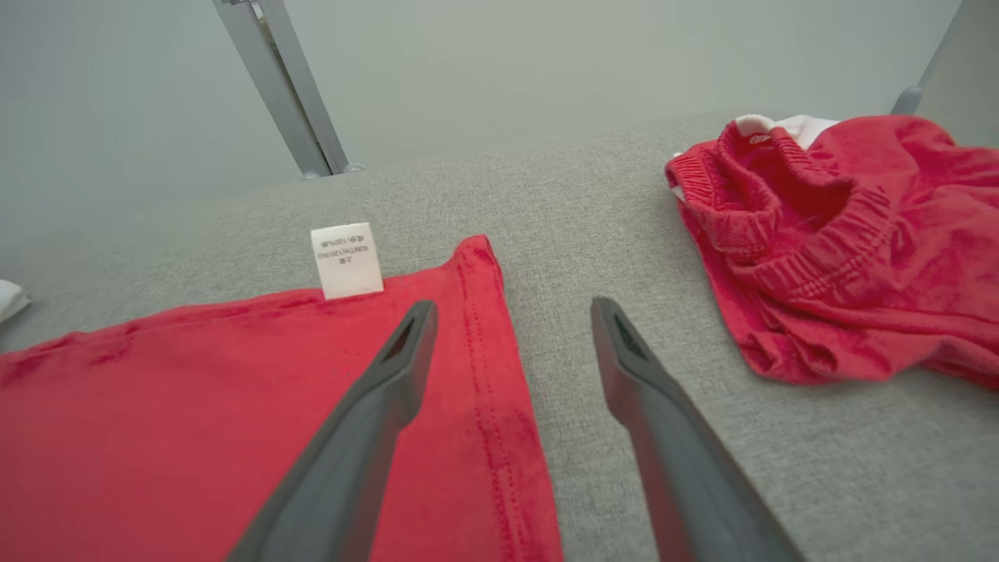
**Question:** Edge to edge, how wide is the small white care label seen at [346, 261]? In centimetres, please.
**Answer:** Looks like 2.7 cm.

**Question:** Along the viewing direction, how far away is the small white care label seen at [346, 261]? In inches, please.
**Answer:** Roughly 6.9 in.

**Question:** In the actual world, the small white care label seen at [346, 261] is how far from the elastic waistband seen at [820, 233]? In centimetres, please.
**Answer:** Looks like 18.7 cm.

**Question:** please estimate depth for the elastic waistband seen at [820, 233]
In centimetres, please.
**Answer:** That's 13.3 cm.

